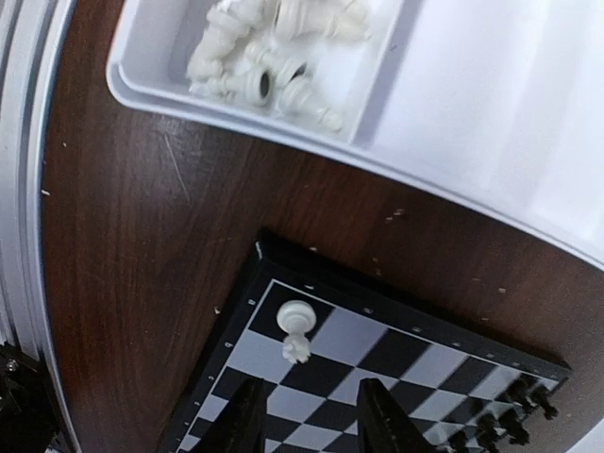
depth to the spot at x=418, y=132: 5.1 in.
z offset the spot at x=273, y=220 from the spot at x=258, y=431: 3.2 in.
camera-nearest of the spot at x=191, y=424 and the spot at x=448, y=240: The spot at x=448, y=240.
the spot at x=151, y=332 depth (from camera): 6.8 in.
